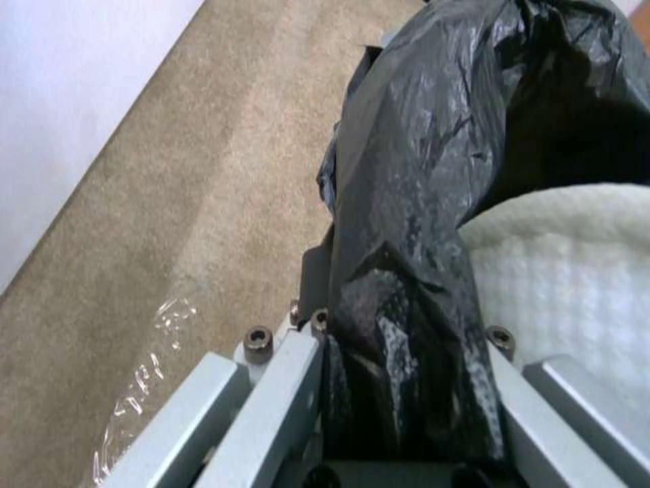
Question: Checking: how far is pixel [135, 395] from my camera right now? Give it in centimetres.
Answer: Its depth is about 36.8 cm.

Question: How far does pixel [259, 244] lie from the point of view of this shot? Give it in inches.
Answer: Close to 19.6 in.

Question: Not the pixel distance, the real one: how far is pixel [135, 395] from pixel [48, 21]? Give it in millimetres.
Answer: They're about 293 mm apart.

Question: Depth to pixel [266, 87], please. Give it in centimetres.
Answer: It's 63.5 cm away.

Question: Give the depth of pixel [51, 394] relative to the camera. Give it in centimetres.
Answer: Roughly 34.1 cm from the viewpoint.

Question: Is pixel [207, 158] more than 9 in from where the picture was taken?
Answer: Yes

